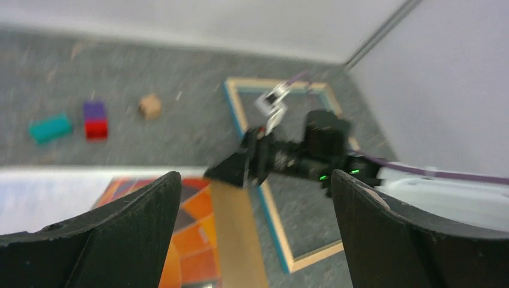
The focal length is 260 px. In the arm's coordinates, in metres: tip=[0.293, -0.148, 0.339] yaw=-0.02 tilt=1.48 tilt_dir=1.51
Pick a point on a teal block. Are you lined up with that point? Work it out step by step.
Teal block: at (49, 128)
Going straight down, the gripper lands at: (166, 264)
Gap right in the picture ≈ -0.212 m
Gap up in the picture ≈ 0.174 m
Picture right, in the arm's axes = (cos(yaw), sin(yaw)) = (cos(-0.02), sin(-0.02)) = (1.000, -0.020)
Picture up, in the arm's axes = (-sin(yaw), cos(yaw)) = (0.020, 1.000)
Move = gap right · picture right + gap up · picture up = -0.212 · (1.000, -0.020) + 0.174 · (0.020, 1.000) = (-0.209, 0.178) m
Target = tip + move = (0.293, -0.148) + (-0.209, 0.178) = (0.084, 0.030) m
Distance to move = √((-0.209)² + 0.178²) = 0.275 m
Lined up (within 0.02 m)? 0.275 ≥ 0.02, so no
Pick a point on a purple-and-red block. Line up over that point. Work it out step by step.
Purple-and-red block: at (95, 119)
Going straight down, the gripper lands at: (166, 264)
Gap right in the picture ≈ -0.157 m
Gap up in the picture ≈ 0.203 m
Picture right, in the arm's axes = (cos(yaw), sin(yaw)) = (cos(-0.02), sin(-0.02)) = (1.000, -0.020)
Picture up, in the arm's axes = (-sin(yaw), cos(yaw)) = (0.020, 1.000)
Move = gap right · picture right + gap up · picture up = -0.157 · (1.000, -0.020) + 0.203 · (0.020, 1.000) = (-0.153, 0.206) m
Target = tip + move = (0.293, -0.148) + (-0.153, 0.206) = (0.140, 0.058) m
Distance to move = √((-0.153)² + 0.206²) = 0.257 m
Lined up before moving (within 0.02 m)? 0.257 ≥ 0.02, so no
